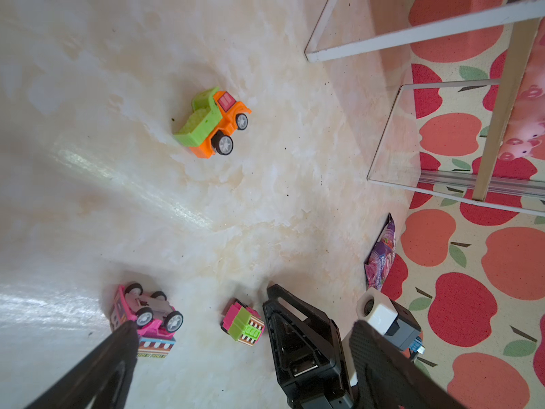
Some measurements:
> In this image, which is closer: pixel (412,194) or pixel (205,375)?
pixel (205,375)
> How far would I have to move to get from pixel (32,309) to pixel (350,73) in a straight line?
394 millimeters
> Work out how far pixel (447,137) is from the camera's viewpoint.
710 millimeters
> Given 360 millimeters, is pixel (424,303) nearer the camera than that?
no
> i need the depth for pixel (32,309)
111 millimeters
